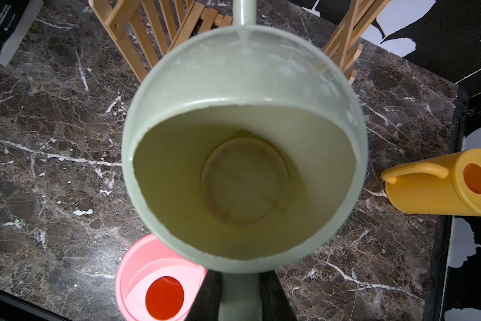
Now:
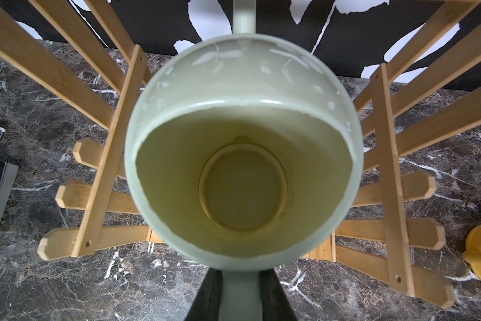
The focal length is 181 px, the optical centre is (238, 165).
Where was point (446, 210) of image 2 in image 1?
[382, 148]
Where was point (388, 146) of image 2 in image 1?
[345, 38]
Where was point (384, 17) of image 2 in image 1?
out of view
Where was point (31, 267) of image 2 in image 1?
[45, 84]
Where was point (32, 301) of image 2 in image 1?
[42, 109]
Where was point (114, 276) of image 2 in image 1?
[114, 112]
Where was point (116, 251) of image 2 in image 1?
[119, 95]
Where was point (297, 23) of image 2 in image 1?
out of view
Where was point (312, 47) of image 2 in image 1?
out of view
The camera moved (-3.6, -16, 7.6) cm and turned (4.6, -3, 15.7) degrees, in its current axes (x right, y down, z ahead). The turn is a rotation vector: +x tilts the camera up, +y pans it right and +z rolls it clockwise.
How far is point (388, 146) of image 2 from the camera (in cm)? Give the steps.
In image 1: (345, 38)
Lens distortion: small, but non-square pixels can throw off triangulation
Depth by eye ≈ 17.9 cm
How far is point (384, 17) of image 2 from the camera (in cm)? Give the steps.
In image 1: out of view, so can't triangulate
Depth by eye ≈ 27.7 cm
